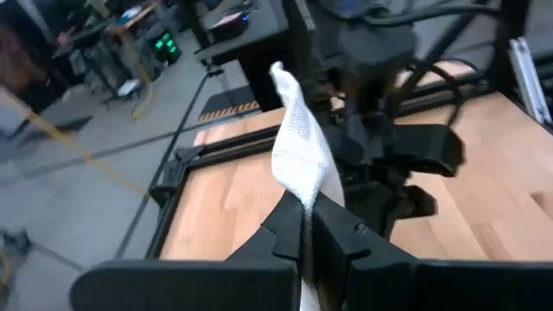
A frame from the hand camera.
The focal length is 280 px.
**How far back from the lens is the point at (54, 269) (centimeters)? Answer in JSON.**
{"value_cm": 195.5}

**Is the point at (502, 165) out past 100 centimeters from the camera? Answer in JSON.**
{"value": false}

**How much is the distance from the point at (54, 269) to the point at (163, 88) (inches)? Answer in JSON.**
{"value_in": 111.2}

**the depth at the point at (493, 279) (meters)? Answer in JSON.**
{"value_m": 0.035}

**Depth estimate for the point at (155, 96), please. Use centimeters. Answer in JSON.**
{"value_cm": 400.6}

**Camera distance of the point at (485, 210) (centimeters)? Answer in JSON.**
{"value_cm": 40.5}

